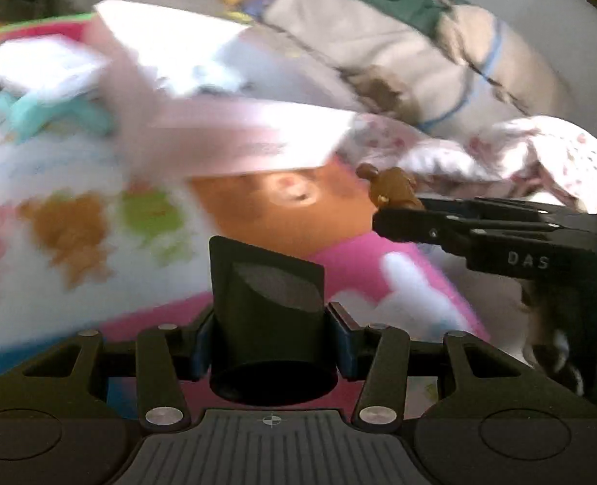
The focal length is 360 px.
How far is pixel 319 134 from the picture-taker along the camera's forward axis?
0.314 m

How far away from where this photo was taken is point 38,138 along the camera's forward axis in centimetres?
19.5

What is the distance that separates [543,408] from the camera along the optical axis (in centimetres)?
5.6

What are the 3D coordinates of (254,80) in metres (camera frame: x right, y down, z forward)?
(-0.051, -0.194, 0.402)

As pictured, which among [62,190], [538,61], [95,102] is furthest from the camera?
[538,61]

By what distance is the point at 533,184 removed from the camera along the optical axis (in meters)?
0.426

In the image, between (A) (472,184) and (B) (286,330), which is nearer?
(B) (286,330)

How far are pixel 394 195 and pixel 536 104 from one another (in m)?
0.886

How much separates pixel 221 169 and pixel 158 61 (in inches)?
7.35

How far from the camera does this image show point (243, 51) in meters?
0.401

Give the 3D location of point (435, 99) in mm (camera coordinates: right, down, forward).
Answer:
(396, -398, 918)

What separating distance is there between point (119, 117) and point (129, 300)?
5.71 inches

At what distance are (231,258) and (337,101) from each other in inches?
10.10

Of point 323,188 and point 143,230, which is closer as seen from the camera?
point 143,230

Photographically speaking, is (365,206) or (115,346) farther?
(365,206)

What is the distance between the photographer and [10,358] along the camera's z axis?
0.112 metres

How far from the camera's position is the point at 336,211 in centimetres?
32.4

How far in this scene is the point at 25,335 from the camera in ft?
0.406

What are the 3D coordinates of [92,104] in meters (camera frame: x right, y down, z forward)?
(-0.157, -0.105, 0.231)

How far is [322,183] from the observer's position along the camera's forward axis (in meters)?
0.348

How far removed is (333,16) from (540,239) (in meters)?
1.181

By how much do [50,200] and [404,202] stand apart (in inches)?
8.33

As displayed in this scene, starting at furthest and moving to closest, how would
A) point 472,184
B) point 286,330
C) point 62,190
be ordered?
point 472,184, point 62,190, point 286,330
